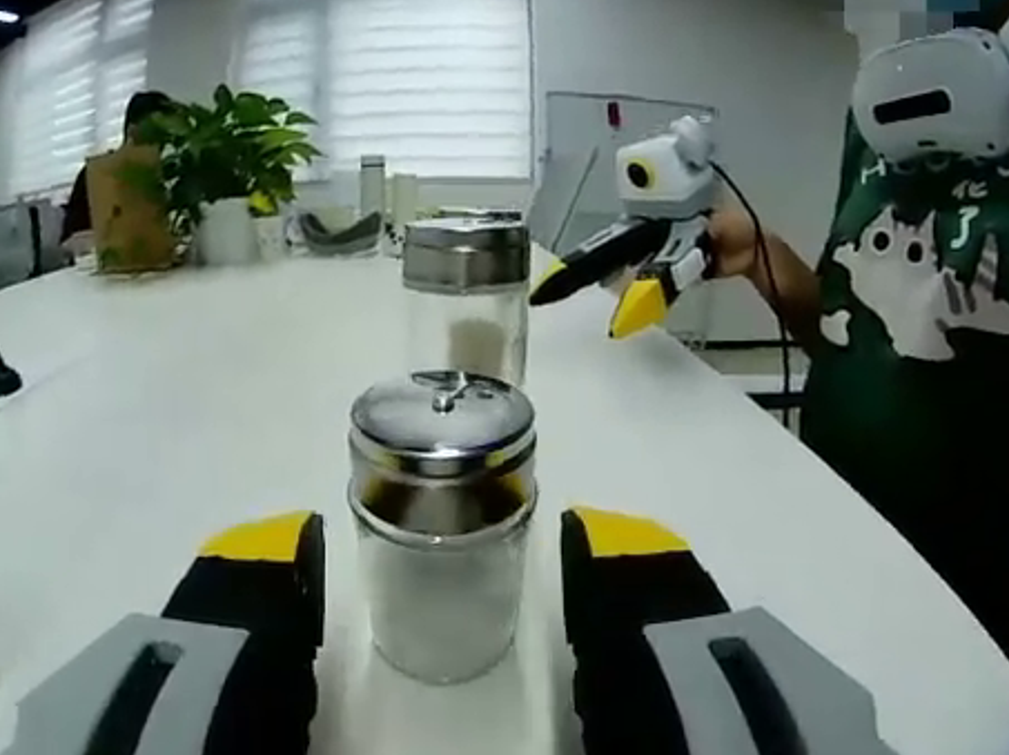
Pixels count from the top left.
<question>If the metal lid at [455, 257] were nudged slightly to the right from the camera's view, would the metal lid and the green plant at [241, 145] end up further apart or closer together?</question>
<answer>further apart</answer>
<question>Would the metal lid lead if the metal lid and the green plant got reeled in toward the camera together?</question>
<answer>yes</answer>
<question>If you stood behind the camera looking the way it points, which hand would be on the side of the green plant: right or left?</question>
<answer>left</answer>
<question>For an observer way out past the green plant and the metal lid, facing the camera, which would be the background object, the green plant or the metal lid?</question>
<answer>the metal lid</answer>
